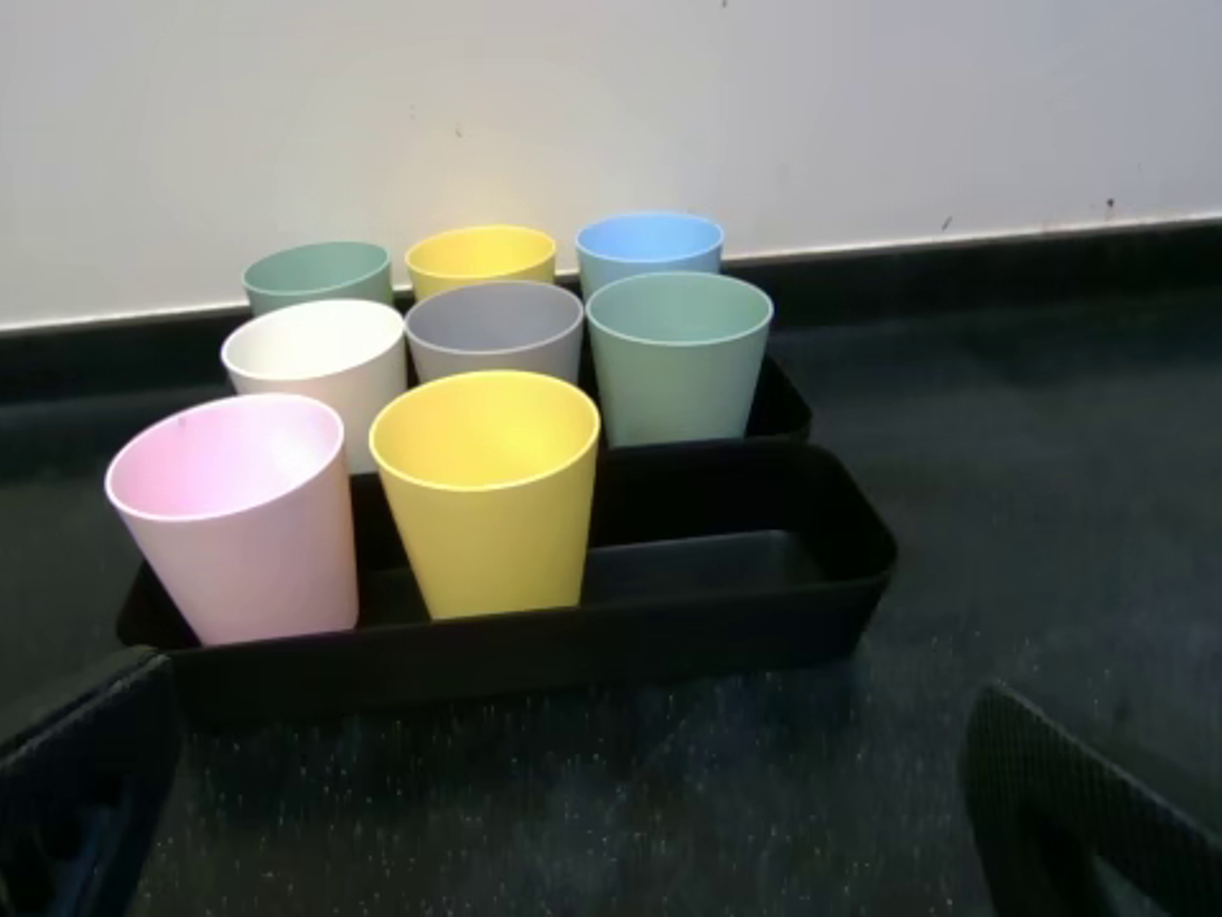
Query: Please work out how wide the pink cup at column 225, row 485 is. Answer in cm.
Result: Roughly 6.5 centimetres.
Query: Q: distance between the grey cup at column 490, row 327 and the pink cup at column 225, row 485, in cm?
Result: I'd say 13.7 centimetres.
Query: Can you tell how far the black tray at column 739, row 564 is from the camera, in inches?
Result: Roughly 12.8 inches from the viewpoint.
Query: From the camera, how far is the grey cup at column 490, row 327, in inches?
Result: It's about 14.5 inches away.
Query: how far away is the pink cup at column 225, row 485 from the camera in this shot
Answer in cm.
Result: It's 29.1 centimetres away.
